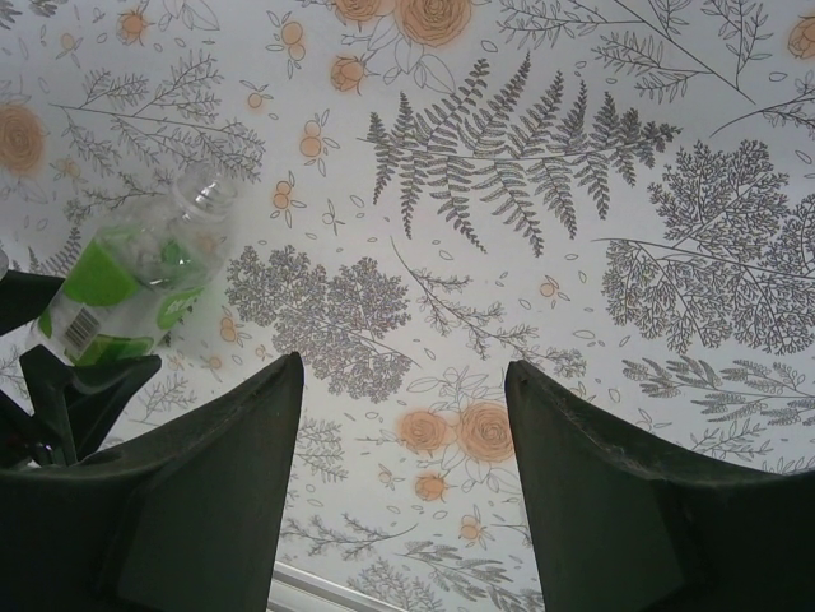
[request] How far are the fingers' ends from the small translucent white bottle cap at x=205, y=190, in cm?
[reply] Estimated at 22.2 centimetres.
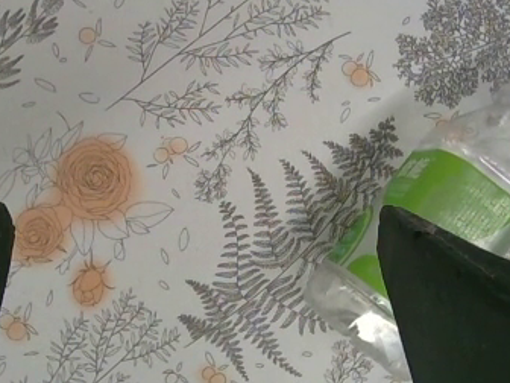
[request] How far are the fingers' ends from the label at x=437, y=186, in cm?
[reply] Estimated at 16.3 centimetres.
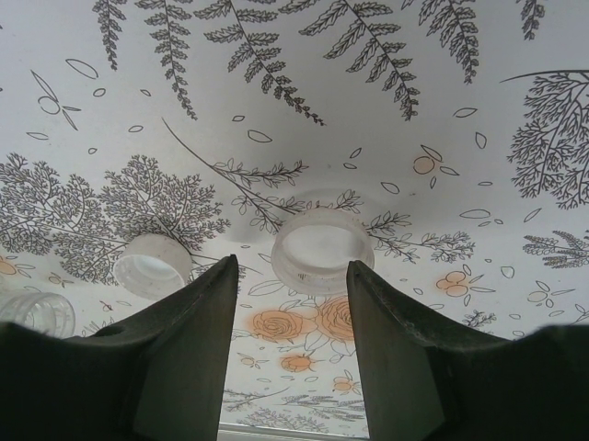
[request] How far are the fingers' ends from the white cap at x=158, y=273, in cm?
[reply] Estimated at 6.6 centimetres.
